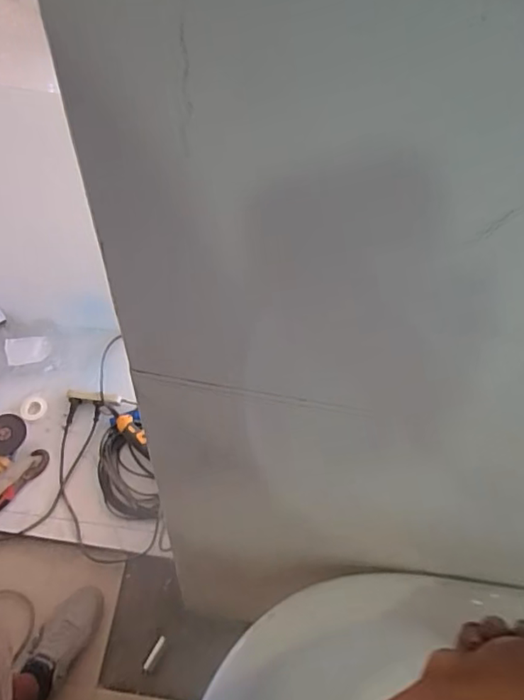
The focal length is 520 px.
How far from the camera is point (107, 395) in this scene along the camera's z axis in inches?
54.52

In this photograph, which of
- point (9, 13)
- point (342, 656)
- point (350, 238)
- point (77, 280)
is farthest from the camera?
point (77, 280)

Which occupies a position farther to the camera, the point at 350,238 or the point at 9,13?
the point at 9,13

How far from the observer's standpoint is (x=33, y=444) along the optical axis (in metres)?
1.350

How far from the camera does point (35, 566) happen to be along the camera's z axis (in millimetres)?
1262

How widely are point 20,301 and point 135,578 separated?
79.0cm

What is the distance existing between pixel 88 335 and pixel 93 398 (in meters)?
0.213

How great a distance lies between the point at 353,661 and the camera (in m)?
0.494

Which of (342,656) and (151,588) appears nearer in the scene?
(342,656)

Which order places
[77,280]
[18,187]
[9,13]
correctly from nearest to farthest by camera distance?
[9,13] → [18,187] → [77,280]

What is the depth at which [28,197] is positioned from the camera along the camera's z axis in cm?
125.1

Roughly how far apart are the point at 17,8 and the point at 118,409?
948 millimetres

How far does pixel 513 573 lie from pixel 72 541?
1044 mm

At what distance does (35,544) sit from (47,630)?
0.208 metres

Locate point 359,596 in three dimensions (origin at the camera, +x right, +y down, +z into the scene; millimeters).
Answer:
(90, 226, 515)

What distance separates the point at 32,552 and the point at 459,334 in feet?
3.814

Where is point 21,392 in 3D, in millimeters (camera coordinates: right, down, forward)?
(-654, 110, 1420)

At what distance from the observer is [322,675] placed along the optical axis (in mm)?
487

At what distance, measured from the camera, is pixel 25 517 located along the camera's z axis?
127.3 cm

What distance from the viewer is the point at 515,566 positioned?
20.59 inches

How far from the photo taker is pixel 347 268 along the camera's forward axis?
0.471 metres

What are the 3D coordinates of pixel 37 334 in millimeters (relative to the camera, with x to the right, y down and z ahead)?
(-644, -50, 1485)

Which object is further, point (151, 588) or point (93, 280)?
point (93, 280)
